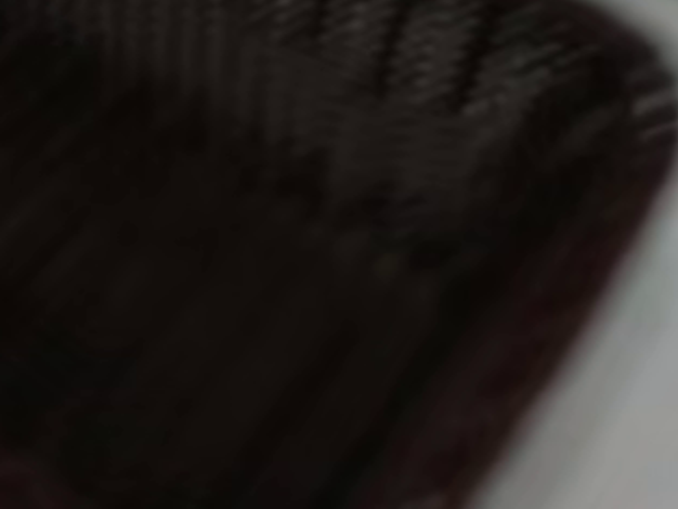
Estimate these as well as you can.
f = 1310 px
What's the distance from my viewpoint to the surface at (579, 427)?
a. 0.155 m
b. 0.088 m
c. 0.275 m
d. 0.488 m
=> d
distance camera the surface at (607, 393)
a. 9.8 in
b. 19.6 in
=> b
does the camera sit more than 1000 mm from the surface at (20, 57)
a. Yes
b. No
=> b
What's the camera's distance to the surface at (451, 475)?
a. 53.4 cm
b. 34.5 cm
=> b
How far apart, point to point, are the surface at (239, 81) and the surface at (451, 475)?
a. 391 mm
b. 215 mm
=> b
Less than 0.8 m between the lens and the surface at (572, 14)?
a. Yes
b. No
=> a
